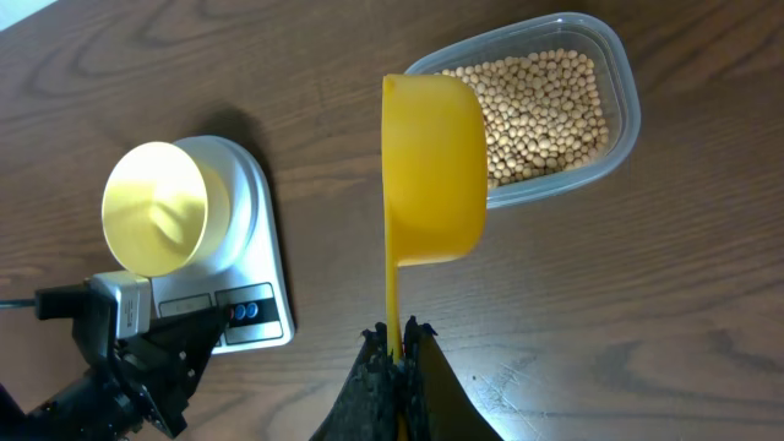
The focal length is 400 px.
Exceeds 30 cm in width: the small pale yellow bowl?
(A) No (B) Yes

(A)

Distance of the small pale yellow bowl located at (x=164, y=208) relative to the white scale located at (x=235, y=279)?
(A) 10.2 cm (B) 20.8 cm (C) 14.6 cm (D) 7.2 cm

(A)

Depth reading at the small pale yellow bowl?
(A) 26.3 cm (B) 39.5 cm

(B)

